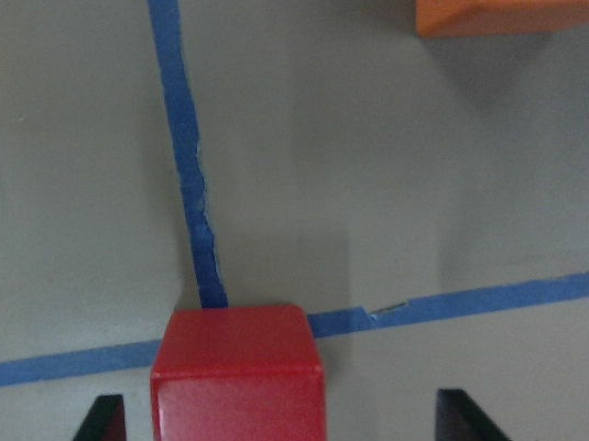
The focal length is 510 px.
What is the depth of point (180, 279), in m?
0.188
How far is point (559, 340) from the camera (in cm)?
19.1
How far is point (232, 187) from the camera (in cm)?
18.1
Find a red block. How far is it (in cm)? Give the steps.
Location: (237, 394)
Edges: (151, 398), (324, 392)
Span in the image = sqrt((324 - 151)^2 + (398 - 392)^2) = 173 px
Actual span ≈ 4.9 cm
Depth = focal length * actual span / span in the image = 510 * 4.9 / 173 = 14.4 cm
